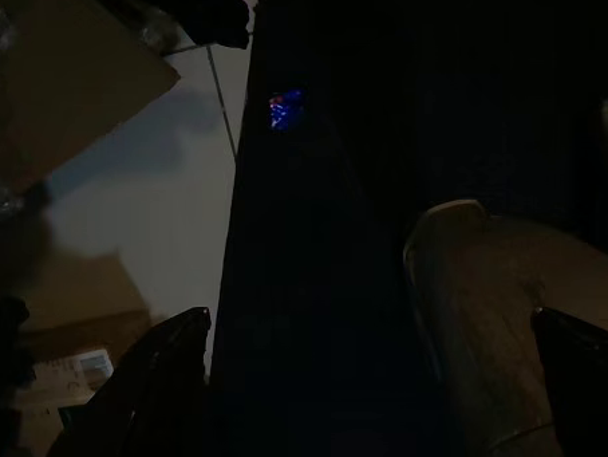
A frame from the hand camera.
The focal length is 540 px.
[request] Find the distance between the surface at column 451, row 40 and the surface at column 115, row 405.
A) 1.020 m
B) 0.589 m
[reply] B
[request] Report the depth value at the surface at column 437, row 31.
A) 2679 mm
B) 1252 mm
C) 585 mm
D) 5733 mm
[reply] C
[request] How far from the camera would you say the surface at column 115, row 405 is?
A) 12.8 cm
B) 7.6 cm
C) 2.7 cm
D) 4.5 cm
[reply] B
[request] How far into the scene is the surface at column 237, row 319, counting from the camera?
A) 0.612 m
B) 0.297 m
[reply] A
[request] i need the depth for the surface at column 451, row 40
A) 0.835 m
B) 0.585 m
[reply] B
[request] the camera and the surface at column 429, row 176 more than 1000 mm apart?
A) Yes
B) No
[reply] B
